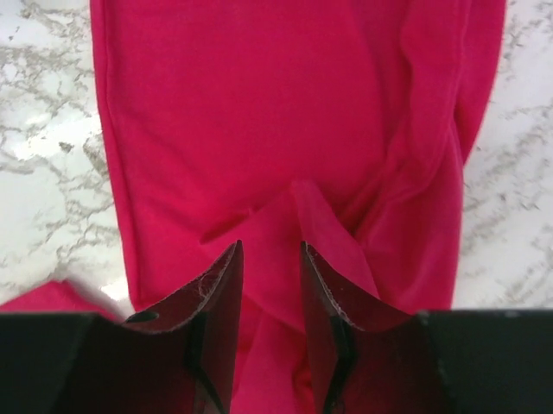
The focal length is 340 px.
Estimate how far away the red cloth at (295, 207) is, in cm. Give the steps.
Actual span: about 20.0 cm
Edge pixels: (117, 207), (460, 207)
Span in pixels = 460 - 117 = 343 px
Depth = focal length * actual span / span in pixels = 340 * 20.0 / 343 = 19.8 cm
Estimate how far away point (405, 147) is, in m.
0.190
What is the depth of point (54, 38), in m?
0.188
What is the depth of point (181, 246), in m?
0.208
